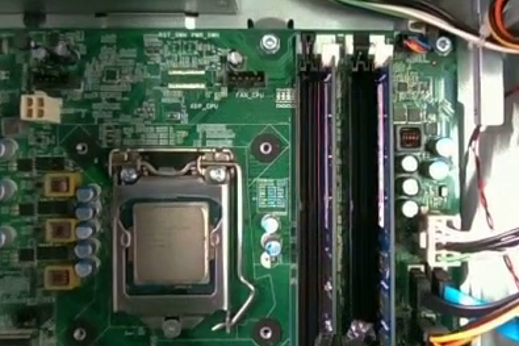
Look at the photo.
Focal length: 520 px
Tell me the width of the processor socket located at (170, 253) in the real world. No need to be exact.
Answer:
Width-wise, the processor socket located at (170, 253) comes in at 30 millimeters.
how far the processor socket located at (170, 253) from the green circuit board located at (221, 92)
No need to be exact.
Answer:
The distance from the processor socket located at (170, 253) to the green circuit board located at (221, 92) is 68 millimeters.
Depth reading at the green circuit board located at (221, 92)? No need to be exact.
Answer:
Along the camera's viewing axis, the green circuit board located at (221, 92) is 215 millimeters out.
